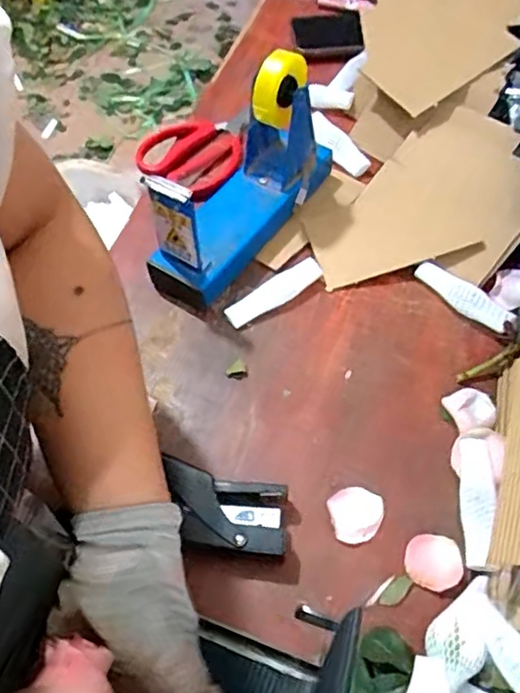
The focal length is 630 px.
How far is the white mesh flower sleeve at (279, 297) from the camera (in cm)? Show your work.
Opposite edges: (230, 323), (318, 264)
Real size ≈ 9.1 cm
Size in pixels = √((318 - 230)² + (323 - 264)²) = 106 px
Depth = focal length × real size / size in pixels = 630 × 9.1 / 106 = 54.1 cm
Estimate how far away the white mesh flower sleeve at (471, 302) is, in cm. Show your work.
Opposite edges: (415, 269), (511, 325)
Real size ≈ 9.3 cm
Size in pixels = √((511 - 415)² + (325 - 269)²) = 111 px
Depth = focal length × real size / size in pixels = 630 × 9.3 / 111 = 52.8 cm
